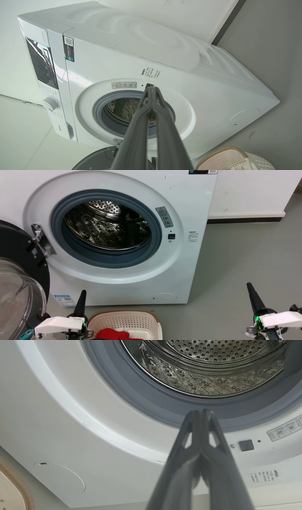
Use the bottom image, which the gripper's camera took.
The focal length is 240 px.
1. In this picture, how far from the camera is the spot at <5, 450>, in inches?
That's 20.9 in.
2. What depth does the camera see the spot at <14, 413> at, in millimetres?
That's 447 mm.
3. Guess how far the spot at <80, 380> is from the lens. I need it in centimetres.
The spot at <80, 380> sits about 38.5 cm away.
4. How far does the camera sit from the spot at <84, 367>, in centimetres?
36.9 cm.
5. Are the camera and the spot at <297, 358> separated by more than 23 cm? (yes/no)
Yes
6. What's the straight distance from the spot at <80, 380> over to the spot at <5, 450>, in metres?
Estimated: 0.253 m.
